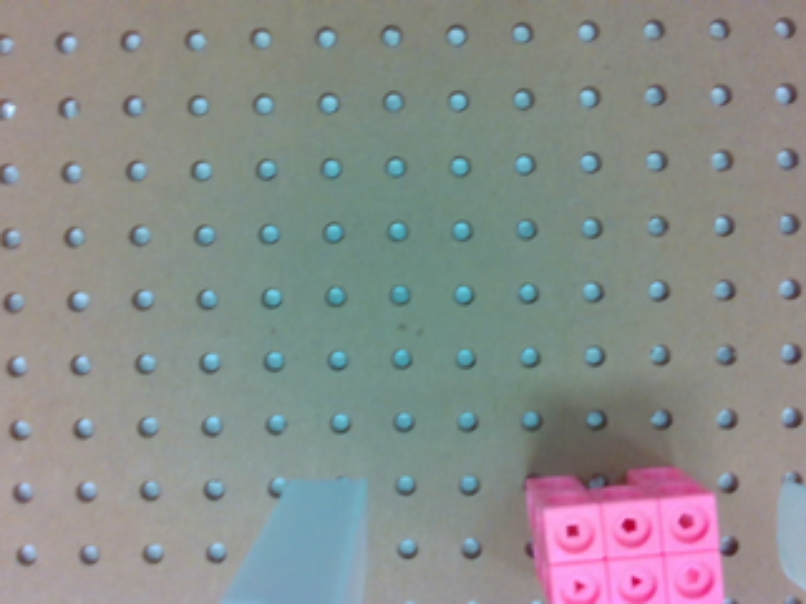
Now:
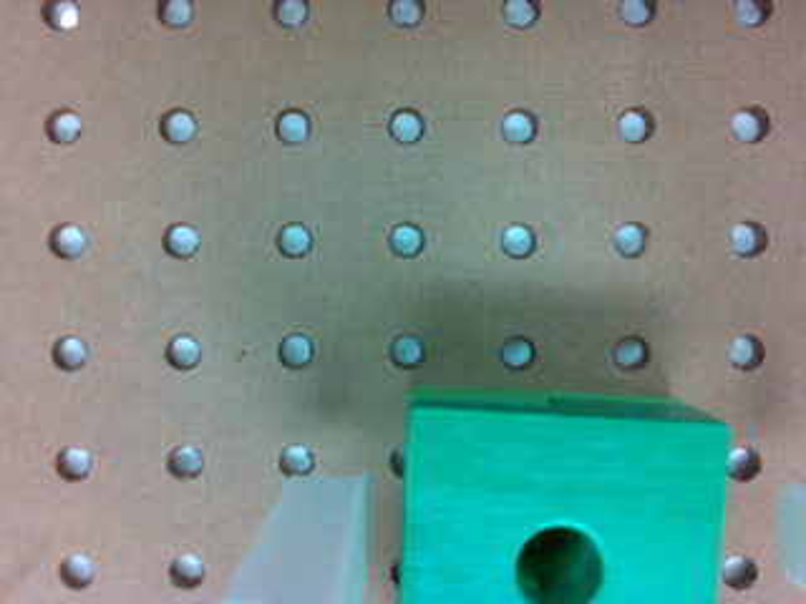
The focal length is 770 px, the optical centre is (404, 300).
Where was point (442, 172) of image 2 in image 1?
[172, 579]
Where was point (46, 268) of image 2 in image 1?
out of view
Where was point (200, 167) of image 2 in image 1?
[37, 578]
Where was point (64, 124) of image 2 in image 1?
out of view
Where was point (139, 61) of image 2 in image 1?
[4, 522]
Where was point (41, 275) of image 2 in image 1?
out of view
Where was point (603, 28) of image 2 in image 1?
[258, 500]
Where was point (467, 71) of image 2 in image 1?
[184, 524]
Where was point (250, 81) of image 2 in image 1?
[64, 532]
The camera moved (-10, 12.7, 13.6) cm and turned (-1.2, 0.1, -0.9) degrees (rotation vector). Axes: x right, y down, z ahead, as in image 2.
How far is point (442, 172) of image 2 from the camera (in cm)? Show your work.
Match in image 1: (172, 579)
Lens distortion: small
With the camera's turn undone = (172, 579) rotated by (1.2, -0.1, 0.9) degrees = (168, 557)
Shift in y = 557 - 172 = 385 px
Pixels from centre = 557 - 300 = 257 px
Depth = (focal length * move down - pixels from centre * move ahead) / shift = (770 * 12.7 - 257 * 13.6) / 385 = (9779 - 3495.2) / 385 = 6283.8 / 385 = 16.3 cm
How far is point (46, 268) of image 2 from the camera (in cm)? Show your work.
Match in image 1: out of view, so can't triangulate
Depth ≈ 16.8 cm
